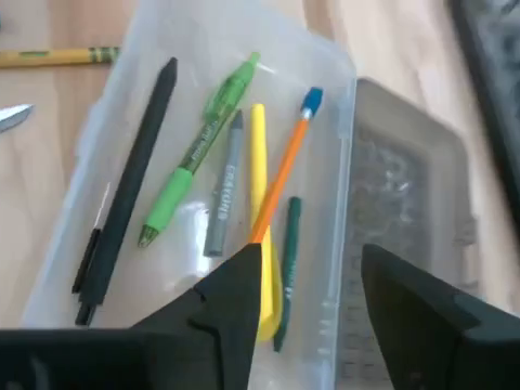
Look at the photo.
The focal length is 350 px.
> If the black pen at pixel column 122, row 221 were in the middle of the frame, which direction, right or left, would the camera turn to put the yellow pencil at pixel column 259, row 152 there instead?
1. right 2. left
1
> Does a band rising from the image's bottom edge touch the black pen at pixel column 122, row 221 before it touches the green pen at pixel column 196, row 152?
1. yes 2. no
1
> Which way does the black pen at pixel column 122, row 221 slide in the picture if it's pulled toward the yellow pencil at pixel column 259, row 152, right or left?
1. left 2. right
2
